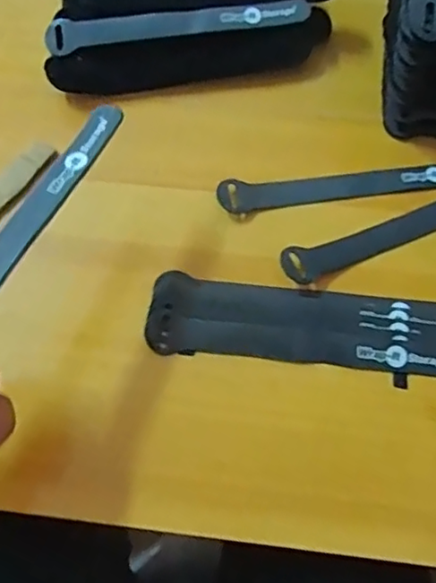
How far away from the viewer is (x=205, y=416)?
1.230 ft

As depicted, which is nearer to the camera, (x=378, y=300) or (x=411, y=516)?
(x=411, y=516)

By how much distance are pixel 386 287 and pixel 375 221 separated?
51 millimetres

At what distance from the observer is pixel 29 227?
0.308 meters

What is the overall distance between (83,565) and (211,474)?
0.201 m

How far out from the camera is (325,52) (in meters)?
0.476

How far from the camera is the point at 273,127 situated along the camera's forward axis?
0.453 metres

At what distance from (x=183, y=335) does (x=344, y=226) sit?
134 mm

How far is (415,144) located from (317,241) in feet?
0.374

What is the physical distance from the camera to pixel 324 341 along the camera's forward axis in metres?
0.384

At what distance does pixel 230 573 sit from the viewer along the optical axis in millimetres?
455

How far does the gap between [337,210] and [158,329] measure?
150 millimetres

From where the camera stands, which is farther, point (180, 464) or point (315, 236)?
point (315, 236)

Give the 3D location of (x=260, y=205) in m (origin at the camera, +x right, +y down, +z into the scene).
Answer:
(0.030, -0.060, 0.419)

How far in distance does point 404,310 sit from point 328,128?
0.154 metres

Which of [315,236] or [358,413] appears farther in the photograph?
[315,236]

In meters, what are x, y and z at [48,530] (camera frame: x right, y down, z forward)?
(-0.133, 0.187, 0.488)

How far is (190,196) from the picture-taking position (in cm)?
42.2

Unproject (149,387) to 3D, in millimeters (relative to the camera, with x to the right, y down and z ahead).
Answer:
(-43, 59, 377)

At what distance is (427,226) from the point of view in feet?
1.364

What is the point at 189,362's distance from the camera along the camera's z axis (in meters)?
0.381
